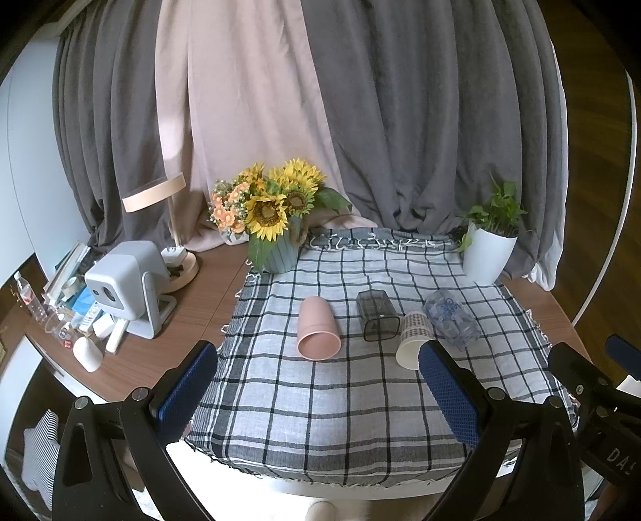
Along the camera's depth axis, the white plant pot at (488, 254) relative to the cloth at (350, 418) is farther.
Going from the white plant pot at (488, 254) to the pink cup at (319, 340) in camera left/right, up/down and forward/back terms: 41 cm to the left, 16 cm down and 7 cm back.
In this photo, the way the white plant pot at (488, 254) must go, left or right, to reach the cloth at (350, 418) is left.
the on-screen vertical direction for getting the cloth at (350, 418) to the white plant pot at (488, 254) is up
